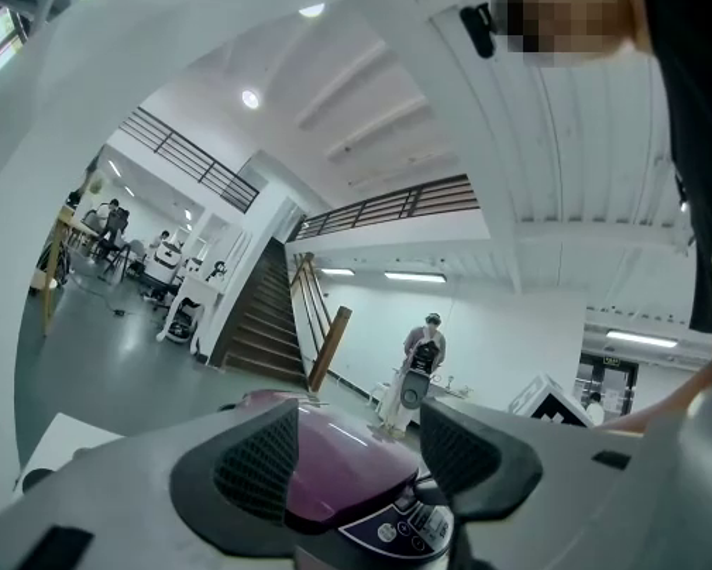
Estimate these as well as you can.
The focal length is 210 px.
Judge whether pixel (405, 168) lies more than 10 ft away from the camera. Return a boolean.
true

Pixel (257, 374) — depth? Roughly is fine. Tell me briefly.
Approximately 8 ft.

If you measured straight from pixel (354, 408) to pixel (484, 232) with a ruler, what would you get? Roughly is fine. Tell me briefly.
approx 9 ft

